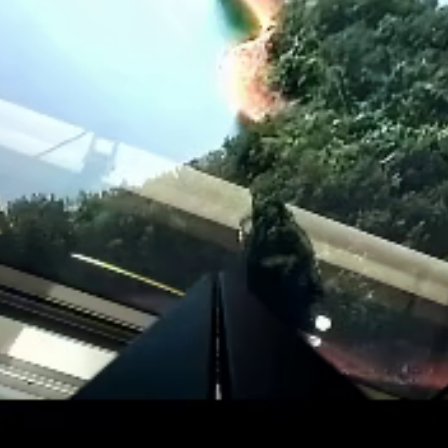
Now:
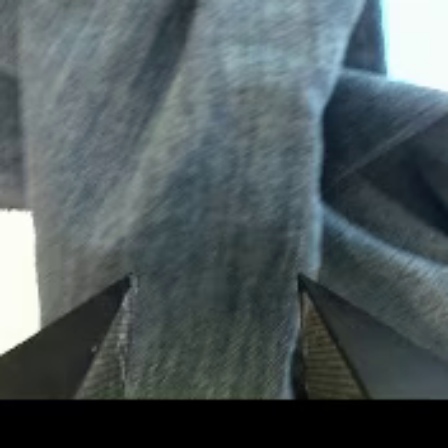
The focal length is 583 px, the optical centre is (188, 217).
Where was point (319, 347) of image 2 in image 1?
on the gripper
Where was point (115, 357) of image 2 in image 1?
on the gripper
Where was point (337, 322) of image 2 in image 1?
on the gripper
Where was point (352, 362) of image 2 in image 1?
on the gripper
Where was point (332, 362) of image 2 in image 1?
on the gripper
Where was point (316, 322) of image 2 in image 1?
on the gripper
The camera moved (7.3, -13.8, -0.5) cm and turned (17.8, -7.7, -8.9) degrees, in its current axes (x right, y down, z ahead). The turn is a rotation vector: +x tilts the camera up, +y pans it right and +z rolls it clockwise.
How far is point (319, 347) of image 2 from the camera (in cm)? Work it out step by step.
Same point in image 1: it moves with the camera, so can't triangulate
Depth by eye ≈ 14.4 cm
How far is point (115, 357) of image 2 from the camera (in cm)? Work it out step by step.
Same point in image 1: it moves with the camera, so can't triangulate
Depth by eye ≈ 14.1 cm
